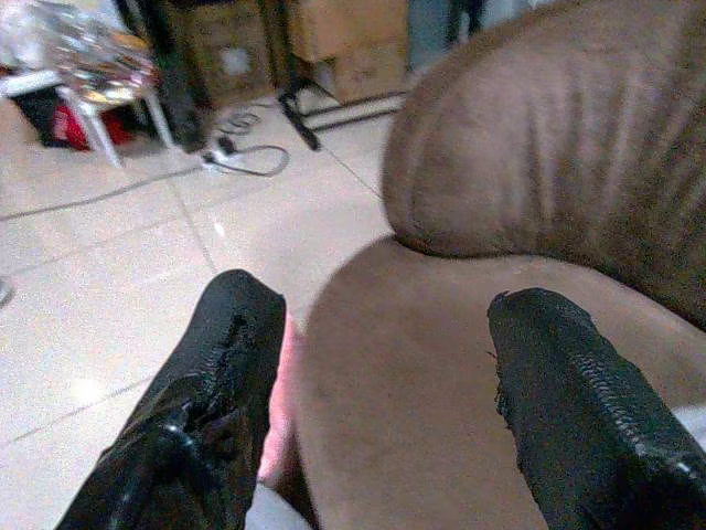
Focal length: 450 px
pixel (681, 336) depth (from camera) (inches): 22
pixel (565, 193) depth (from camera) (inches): 24
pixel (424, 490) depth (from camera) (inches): 17
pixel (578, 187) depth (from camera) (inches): 24
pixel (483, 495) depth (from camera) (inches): 17
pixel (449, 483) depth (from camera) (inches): 17
